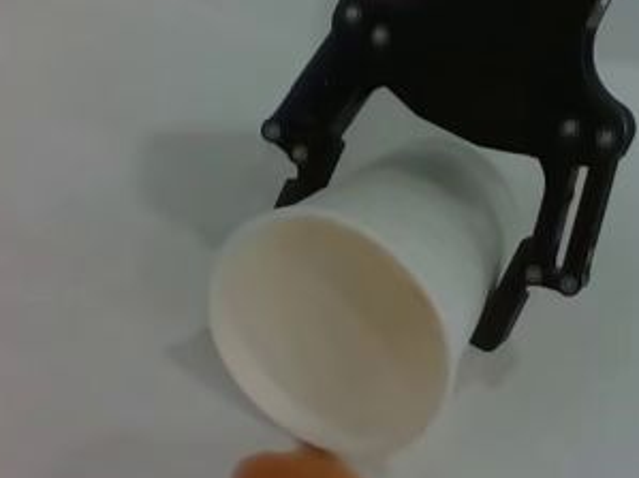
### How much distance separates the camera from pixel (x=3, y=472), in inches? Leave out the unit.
13.4

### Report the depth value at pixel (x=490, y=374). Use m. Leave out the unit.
0.394

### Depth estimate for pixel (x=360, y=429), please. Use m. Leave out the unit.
0.356

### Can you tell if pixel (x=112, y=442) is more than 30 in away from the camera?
no

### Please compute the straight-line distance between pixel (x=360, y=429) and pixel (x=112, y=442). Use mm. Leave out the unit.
66

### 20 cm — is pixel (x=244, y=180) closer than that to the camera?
no

